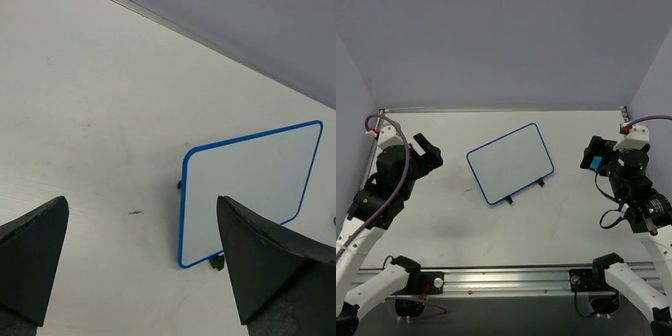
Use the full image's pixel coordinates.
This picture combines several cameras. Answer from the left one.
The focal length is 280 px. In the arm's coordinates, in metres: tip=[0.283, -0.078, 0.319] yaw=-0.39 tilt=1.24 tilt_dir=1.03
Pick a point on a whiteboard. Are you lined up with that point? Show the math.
Whiteboard: pixel (249, 190)
Spot straight below the gripper: (72, 240)
Gap right in the image ≈ 0.264 m
Gap up in the image ≈ 0.086 m
Image right, in the arm's axes = (cos(yaw), sin(yaw)) = (cos(-0.39), sin(-0.39)) = (0.925, -0.380)
Image up, in the arm's axes = (-sin(yaw), cos(yaw)) = (0.380, 0.925)
Move = gap right · image right + gap up · image up = 0.264 · (0.925, -0.380) + 0.086 · (0.380, 0.925) = (0.277, -0.021) m
Target = tip + move = (0.283, -0.078) + (0.277, -0.021) = (0.560, -0.099) m
Distance to move = √(0.277² + (-0.021)²) = 0.278 m
Lined up (within 0.02 m)? 0.278 ≥ 0.02, so no
